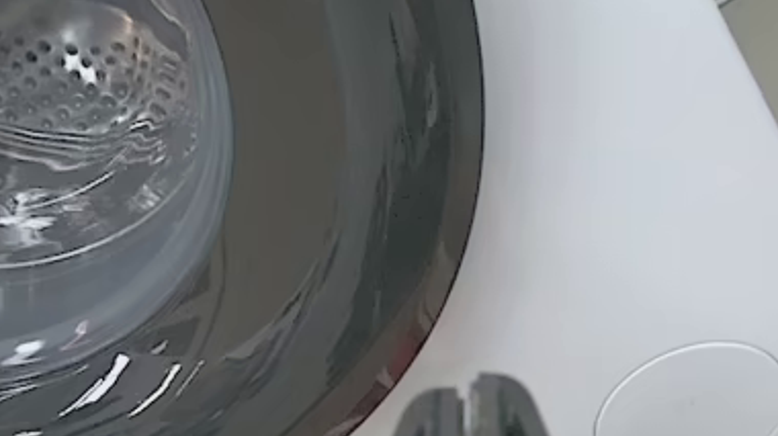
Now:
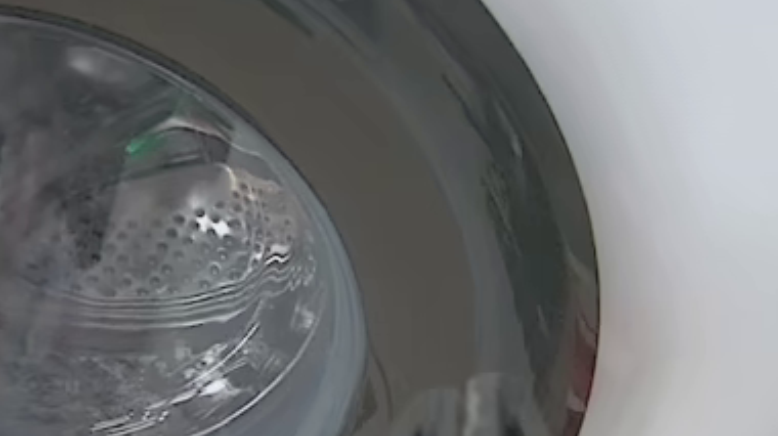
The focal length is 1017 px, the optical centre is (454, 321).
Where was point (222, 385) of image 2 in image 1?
[31, 229]
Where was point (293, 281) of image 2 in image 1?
[152, 156]
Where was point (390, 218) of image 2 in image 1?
[286, 128]
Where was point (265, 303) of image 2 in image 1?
[112, 167]
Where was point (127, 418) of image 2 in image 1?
out of view
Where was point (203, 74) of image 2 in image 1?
out of view
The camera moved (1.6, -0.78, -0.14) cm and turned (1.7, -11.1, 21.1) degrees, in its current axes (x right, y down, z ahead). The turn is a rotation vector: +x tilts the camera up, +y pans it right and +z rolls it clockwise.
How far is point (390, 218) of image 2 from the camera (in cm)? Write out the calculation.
In image 1: (286, 128)
Lens distortion: small
Without the rotation = (286, 128) rotated by (-1.7, 11.1, -21.1) degrees = (429, 198)
Disparity in x = 429 - 390 = 39 px
Pixels from centre = 429 - 454 = -25 px
Depth = (focal length * move right - pixels from centre * move ahead) / disparity = (1017 * 1.6 - (-25) * (-0.14)) / 39 = (1627.2 - 3.5) / 39 = 1623.7 / 39 = 41.6 cm
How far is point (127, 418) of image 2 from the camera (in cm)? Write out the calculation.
In image 1: out of view, so can't triangulate
Estimated depth ~ 52.3 cm
